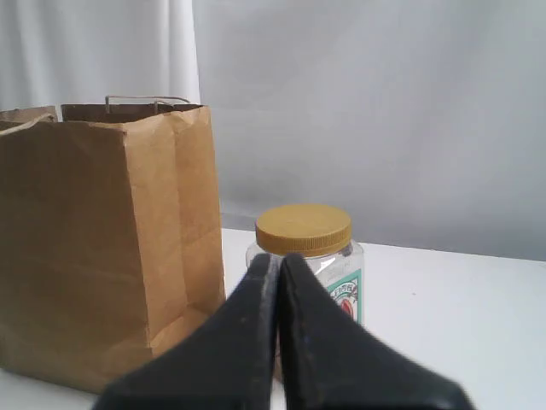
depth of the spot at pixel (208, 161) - 44cm
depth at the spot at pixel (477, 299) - 55cm
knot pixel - knot not visible
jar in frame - yes
